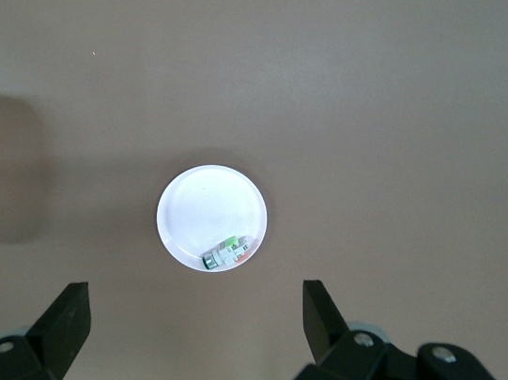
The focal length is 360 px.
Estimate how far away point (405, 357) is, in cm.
10.2
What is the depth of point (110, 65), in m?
0.60
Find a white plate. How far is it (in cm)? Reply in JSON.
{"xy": [210, 204], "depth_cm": 62.1}
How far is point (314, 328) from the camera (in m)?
0.13
